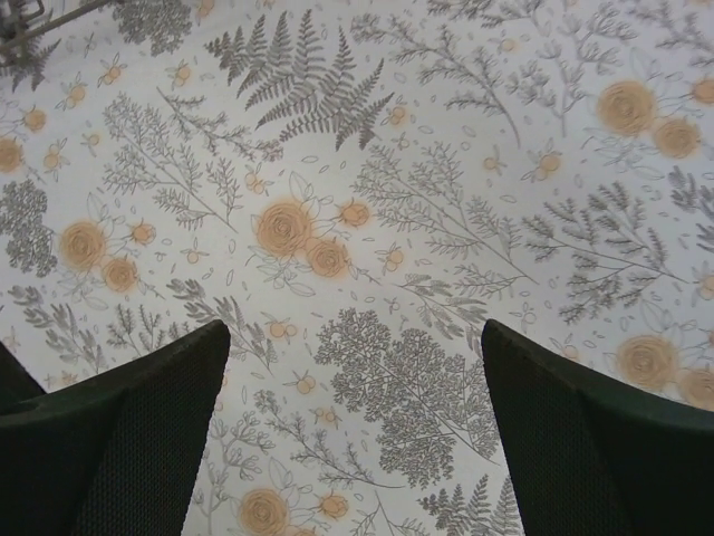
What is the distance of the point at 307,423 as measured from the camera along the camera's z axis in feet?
1.093

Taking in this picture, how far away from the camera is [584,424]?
0.262 ft

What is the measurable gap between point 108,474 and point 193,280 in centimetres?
28.4

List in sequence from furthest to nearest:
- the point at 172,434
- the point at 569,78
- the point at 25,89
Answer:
the point at 25,89 → the point at 569,78 → the point at 172,434

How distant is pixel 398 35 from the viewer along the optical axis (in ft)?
1.091

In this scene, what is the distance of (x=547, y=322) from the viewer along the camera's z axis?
1.032 feet

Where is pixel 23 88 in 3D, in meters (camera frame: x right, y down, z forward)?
(-0.284, -0.157, 0.369)

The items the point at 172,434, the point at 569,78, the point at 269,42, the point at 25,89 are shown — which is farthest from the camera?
the point at 25,89

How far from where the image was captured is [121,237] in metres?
0.355

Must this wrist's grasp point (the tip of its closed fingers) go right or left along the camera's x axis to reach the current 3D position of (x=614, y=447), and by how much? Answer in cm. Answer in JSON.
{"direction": "right", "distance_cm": 4.3}

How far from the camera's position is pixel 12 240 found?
0.366 metres

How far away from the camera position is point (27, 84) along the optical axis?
0.368 metres

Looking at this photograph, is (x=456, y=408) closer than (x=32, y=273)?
Yes

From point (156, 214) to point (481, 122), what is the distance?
0.263 m

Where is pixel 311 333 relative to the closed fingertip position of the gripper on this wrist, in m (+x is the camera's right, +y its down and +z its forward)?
(-0.033, 0.027, 0.185)

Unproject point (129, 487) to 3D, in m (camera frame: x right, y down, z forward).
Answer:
(-0.045, 0.042, 0.085)

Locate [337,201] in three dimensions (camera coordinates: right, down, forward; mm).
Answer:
(-15, -54, 335)

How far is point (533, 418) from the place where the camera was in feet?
0.337

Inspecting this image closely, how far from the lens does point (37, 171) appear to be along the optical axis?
1.198 ft

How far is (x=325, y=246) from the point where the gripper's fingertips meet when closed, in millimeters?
191

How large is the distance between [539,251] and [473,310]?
6.4 centimetres

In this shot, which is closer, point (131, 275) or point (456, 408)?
point (456, 408)

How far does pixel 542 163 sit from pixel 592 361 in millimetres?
146

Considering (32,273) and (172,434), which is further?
(32,273)

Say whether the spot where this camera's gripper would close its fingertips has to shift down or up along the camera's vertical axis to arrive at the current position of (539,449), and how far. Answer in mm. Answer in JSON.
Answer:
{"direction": "down", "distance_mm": 21}

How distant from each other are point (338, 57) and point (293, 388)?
25.7 cm
